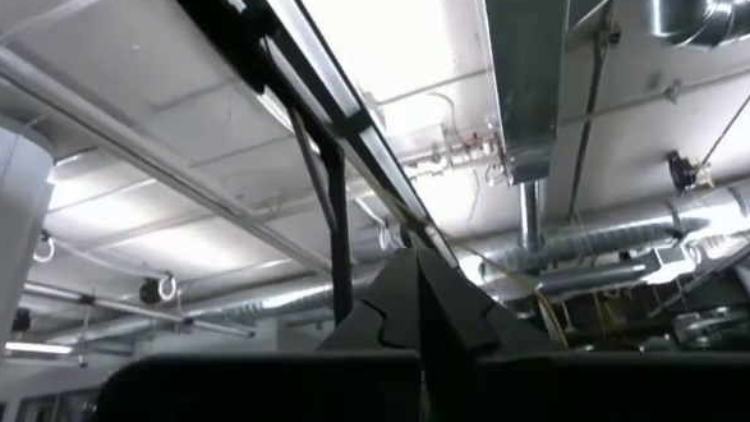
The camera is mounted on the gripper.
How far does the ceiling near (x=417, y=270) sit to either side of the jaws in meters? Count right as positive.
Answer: -0.003
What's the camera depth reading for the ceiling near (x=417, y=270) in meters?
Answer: 0.092
